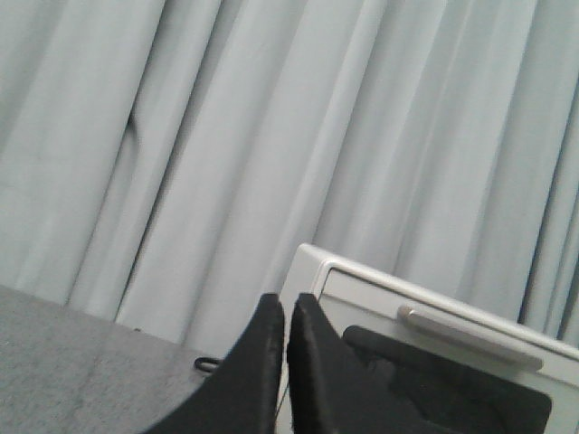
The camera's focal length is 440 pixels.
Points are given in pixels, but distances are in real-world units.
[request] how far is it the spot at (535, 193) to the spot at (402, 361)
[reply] about 48.6 centimeters
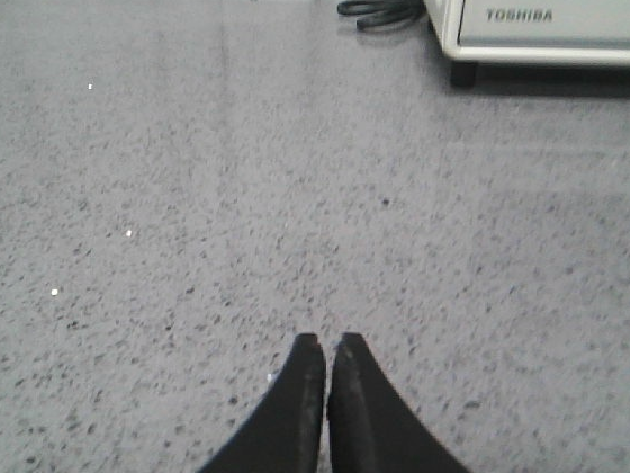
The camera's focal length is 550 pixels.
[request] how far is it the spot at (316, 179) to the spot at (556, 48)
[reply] about 17.9 centimeters
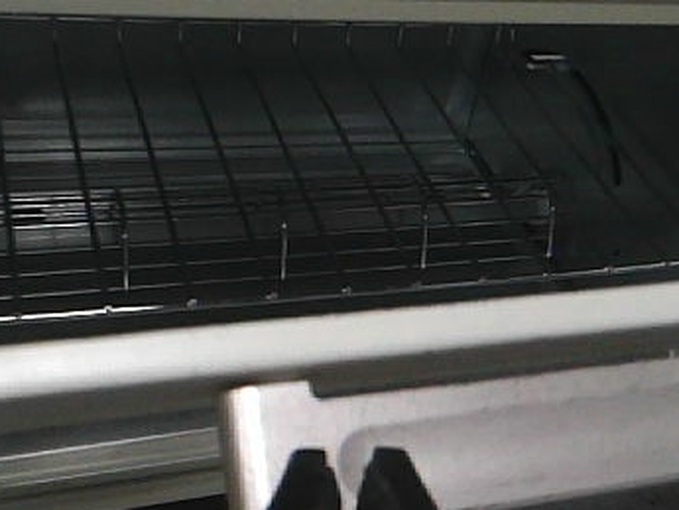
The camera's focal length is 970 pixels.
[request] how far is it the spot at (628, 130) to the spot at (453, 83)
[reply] about 11.2 centimeters
